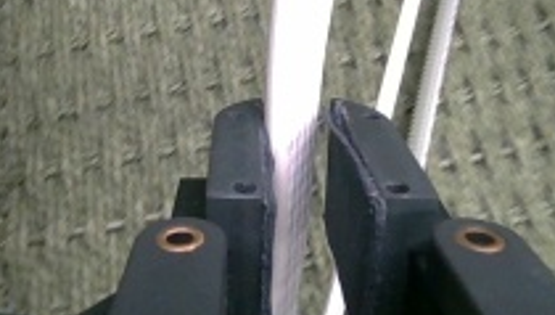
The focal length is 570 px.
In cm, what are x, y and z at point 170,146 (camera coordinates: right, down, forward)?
(-3.7, -0.4, 19.3)

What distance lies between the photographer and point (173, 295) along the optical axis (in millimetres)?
62

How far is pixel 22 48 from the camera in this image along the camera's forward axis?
19.8 cm

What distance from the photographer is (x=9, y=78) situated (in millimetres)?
194

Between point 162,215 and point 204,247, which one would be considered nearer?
point 204,247

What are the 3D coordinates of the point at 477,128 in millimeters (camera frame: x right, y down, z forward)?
(72, -11, 213)

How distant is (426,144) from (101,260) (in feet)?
0.383

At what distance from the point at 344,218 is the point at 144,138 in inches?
4.65

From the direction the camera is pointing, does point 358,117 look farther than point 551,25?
No

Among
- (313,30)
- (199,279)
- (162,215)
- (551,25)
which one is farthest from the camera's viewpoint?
(551,25)

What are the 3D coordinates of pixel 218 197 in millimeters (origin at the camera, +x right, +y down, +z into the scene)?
(-8, 5, 78)

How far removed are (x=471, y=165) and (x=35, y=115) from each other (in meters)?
0.153

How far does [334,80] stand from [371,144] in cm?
12.2

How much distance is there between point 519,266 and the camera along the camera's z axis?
0.228 ft

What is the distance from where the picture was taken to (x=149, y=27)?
0.208 meters

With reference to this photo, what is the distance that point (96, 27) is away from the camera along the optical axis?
20.6cm

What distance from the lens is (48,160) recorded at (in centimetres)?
18.5

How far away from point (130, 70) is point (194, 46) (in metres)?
0.025

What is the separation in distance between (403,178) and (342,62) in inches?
5.45

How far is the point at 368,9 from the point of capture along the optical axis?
8.82 inches

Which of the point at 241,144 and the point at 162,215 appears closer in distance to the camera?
the point at 241,144

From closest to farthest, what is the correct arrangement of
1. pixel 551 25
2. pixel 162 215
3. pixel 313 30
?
pixel 313 30 → pixel 162 215 → pixel 551 25

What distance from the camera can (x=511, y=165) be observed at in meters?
0.209
